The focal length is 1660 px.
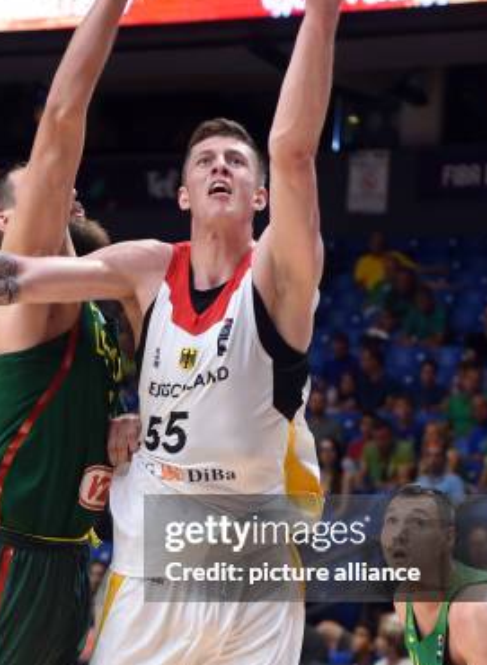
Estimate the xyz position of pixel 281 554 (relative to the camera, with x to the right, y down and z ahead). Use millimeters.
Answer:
(107, 630, 4713)

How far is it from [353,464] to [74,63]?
8470 millimetres

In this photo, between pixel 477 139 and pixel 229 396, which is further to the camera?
pixel 477 139

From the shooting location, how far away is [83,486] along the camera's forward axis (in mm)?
4789

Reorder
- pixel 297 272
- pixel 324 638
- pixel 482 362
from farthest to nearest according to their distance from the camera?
pixel 482 362
pixel 324 638
pixel 297 272

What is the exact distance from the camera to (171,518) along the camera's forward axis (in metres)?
4.69

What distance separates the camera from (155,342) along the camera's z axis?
4.74 metres

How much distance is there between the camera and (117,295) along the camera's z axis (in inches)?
187

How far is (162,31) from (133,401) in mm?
3195

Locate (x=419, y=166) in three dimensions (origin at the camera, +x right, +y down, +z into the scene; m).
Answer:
(1.82, -1.72, 17.27)

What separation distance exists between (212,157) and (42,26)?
10.0m

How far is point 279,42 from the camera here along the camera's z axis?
48.4 feet

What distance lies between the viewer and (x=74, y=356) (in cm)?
485

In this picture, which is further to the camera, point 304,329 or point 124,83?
point 124,83

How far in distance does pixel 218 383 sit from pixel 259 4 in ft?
31.3

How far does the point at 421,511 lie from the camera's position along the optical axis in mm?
5378

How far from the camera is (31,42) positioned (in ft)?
48.0

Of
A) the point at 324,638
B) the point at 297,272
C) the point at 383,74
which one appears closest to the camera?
the point at 297,272

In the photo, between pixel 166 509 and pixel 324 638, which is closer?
pixel 166 509

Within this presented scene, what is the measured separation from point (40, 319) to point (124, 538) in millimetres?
679

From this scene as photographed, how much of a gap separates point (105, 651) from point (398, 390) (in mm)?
9717

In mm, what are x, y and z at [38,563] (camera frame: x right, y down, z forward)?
(-582, 657, 4703)

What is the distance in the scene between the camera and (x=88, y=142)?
19.3 meters
